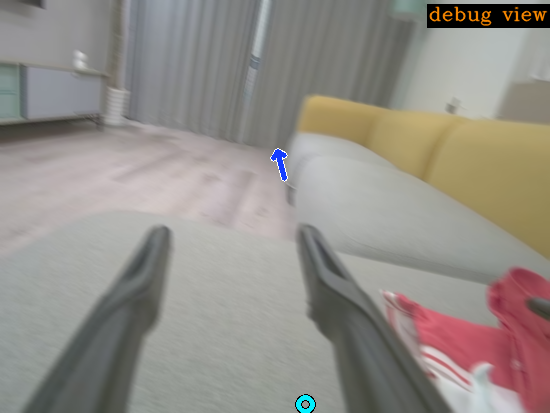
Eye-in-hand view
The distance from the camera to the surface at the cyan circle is 0.23 m.
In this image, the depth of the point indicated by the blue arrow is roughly 3.78 m.
